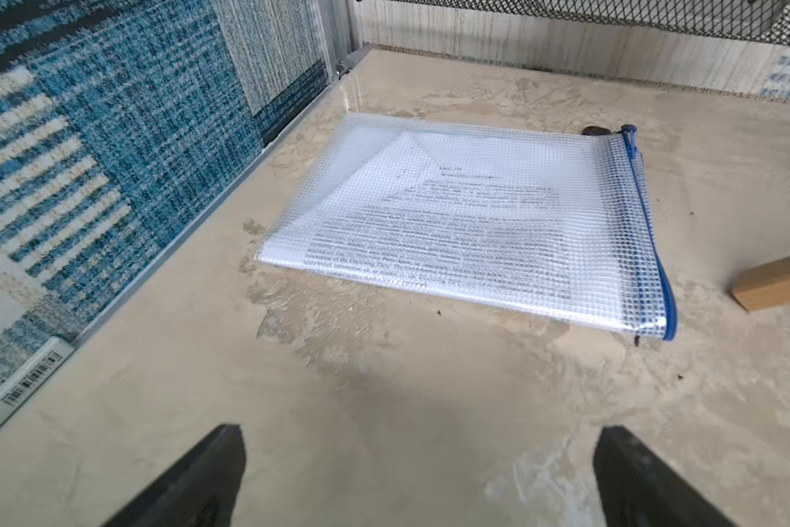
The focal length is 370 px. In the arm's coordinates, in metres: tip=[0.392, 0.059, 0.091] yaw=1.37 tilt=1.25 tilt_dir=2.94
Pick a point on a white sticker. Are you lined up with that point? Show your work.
White sticker: at (30, 376)
Where the gripper would land, going straight down: (427, 507)
Offset right in the picture ≈ -0.211 m
Offset up in the picture ≈ 0.057 m
Picture right, in the arm's axes = (cos(yaw), sin(yaw)) = (cos(1.37), sin(1.37)) = (0.199, 0.980)
Picture up, in the arm's axes = (-sin(yaw), cos(yaw)) = (-0.980, 0.199)
Move = offset right × picture right + offset up × picture up = -0.211 × (0.199, 0.980) + 0.057 × (-0.980, 0.199) = (-0.098, -0.195) m
New position = tip + move = (0.392, 0.059) + (-0.098, -0.195) = (0.294, -0.136) m
Length of the move = √((-0.098)² + (-0.195)²) = 0.218 m
Lined up (within 0.02 m)? 0.218 ≥ 0.02, so no
